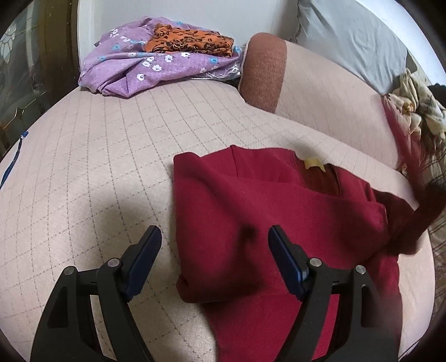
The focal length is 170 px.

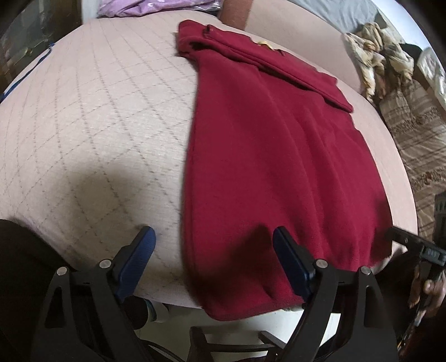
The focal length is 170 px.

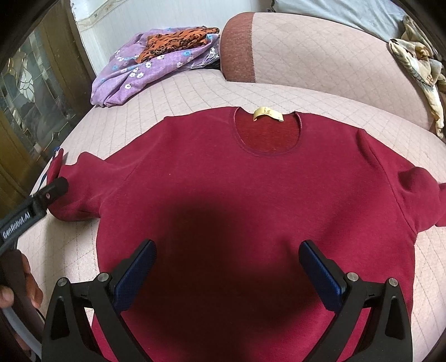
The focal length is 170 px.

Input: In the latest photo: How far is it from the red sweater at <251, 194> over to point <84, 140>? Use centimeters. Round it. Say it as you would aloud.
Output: forty-two centimetres
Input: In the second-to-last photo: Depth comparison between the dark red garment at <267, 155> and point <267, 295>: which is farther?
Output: the dark red garment at <267, 155>
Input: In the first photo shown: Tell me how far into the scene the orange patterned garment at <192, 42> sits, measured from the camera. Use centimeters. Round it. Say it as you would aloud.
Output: thirty-seven centimetres
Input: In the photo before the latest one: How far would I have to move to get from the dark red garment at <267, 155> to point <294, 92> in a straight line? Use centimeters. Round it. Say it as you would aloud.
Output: seventeen centimetres
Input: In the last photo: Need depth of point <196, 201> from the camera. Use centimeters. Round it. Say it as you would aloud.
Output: sixteen centimetres
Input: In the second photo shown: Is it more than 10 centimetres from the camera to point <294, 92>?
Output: yes
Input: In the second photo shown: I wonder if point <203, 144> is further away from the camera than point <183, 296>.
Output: yes
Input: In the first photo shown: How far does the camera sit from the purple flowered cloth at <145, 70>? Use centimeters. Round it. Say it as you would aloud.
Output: twenty-nine centimetres
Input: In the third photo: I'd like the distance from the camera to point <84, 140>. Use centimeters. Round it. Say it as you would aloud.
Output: thirty centimetres
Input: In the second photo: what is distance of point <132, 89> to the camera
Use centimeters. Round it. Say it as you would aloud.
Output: fifteen centimetres
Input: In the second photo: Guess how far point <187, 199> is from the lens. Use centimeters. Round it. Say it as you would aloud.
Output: twelve centimetres
